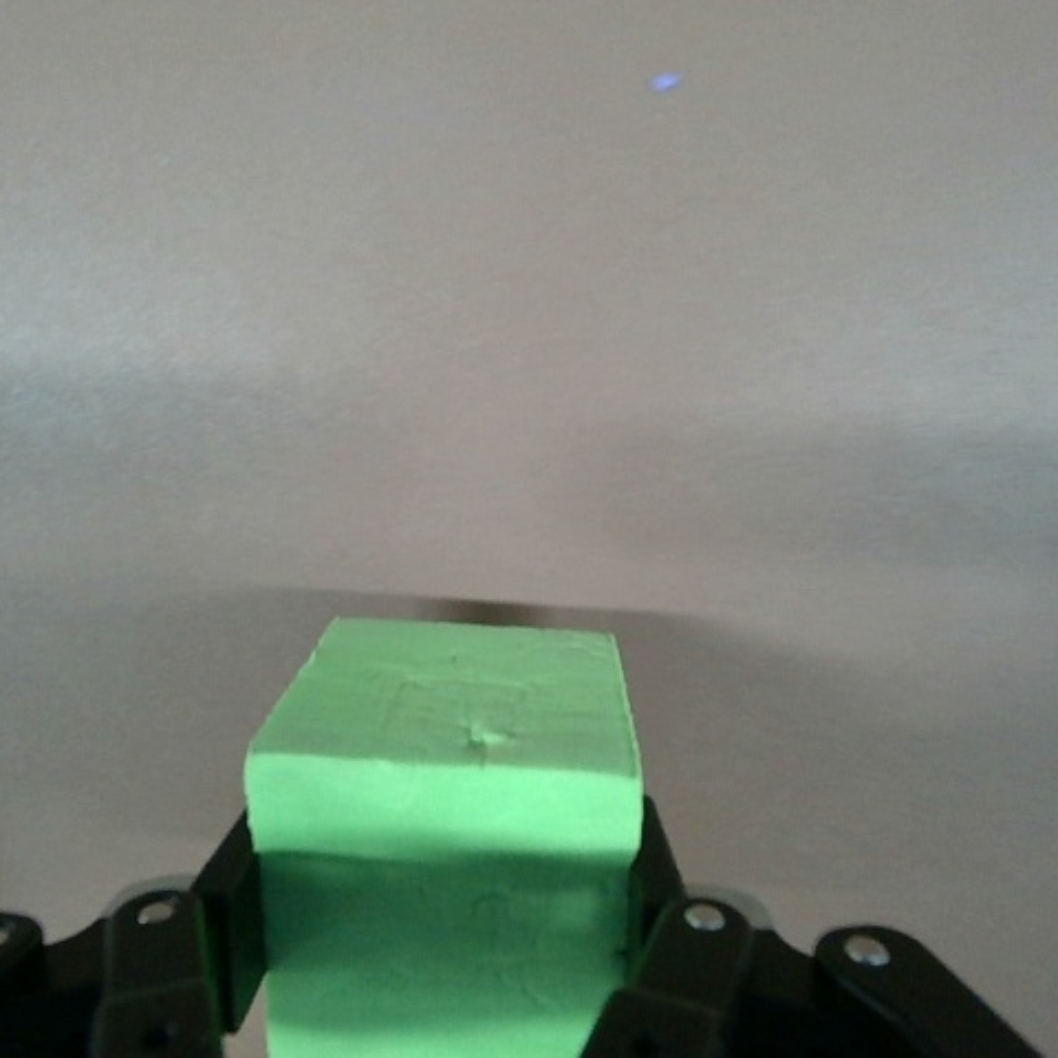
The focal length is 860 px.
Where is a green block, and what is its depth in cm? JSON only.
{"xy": [444, 776], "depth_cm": 12.4}
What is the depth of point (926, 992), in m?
0.097
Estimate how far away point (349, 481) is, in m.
0.216
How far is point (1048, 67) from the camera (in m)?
0.193
